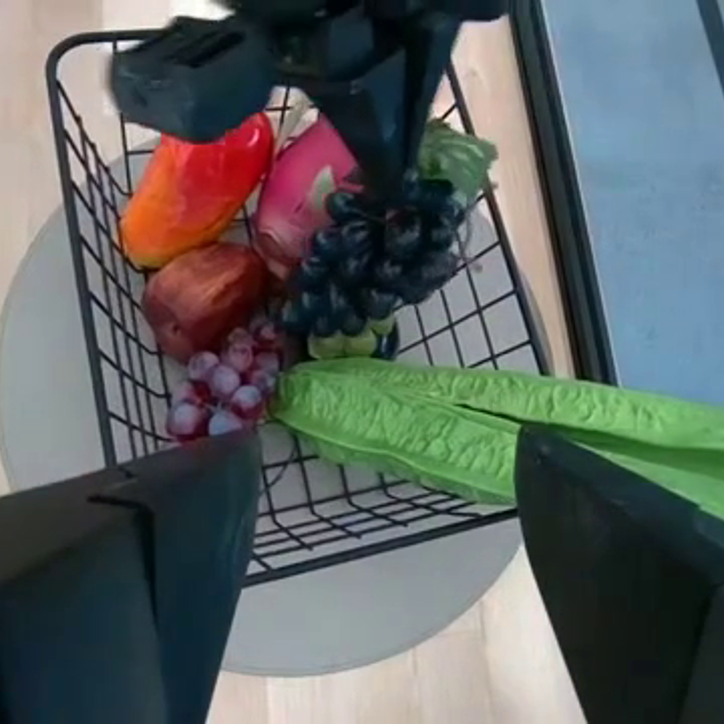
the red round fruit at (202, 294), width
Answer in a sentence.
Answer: The physical width of the red round fruit at (202, 294) comes out to 5.2 cm.
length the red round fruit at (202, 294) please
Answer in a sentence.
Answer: The object referred to as the red round fruit at (202, 294) is roughly 7.5 cm long.
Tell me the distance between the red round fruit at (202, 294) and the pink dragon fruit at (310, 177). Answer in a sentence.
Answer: A straight line from the red round fruit at (202, 294) to the pink dragon fruit at (310, 177) would be 8.9 cm long.
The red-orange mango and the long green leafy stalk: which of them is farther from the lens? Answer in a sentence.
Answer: Measured from the camera, the farther of the red-orange mango and the long green leafy stalk is the red-orange mango.
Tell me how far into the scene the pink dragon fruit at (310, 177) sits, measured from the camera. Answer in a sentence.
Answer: The depth of the pink dragon fruit at (310, 177) is 36.1 cm.
